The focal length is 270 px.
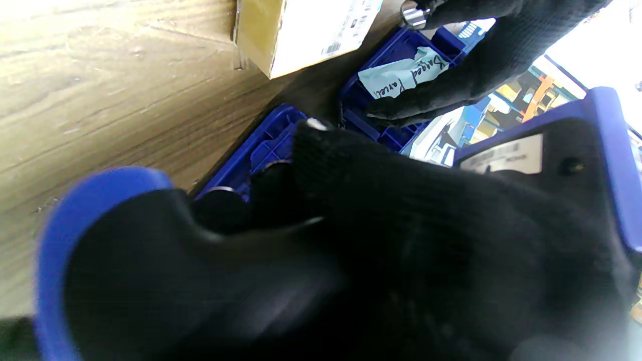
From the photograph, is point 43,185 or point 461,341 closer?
point 461,341

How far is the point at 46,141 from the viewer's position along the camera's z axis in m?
0.156

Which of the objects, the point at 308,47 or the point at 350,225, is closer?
the point at 350,225

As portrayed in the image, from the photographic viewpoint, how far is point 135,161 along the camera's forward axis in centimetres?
22.2

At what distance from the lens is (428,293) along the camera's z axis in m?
0.064

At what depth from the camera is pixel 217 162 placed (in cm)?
32.2

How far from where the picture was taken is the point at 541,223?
66mm

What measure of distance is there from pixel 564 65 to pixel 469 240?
1.324 metres

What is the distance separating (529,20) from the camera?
6.82 inches

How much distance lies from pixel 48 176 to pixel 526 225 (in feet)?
0.821

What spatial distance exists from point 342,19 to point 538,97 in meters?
1.070

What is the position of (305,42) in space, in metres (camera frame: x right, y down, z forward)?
(-0.015, -0.099, 0.201)

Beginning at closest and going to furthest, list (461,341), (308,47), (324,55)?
(461,341) → (308,47) → (324,55)

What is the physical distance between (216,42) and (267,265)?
19.1 cm

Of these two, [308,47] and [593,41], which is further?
[593,41]

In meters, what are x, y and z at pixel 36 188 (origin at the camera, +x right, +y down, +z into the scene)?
(-0.185, 0.007, 0.172)

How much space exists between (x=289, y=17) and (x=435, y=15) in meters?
0.089

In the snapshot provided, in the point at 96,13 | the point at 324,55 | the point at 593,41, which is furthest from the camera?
the point at 593,41

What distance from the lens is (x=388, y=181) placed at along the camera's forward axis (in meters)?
0.073

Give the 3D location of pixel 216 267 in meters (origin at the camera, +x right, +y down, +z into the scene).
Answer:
(-0.025, 0.021, 0.062)

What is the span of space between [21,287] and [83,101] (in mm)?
191

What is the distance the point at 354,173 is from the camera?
7.7 cm

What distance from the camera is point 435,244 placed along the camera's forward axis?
0.066m
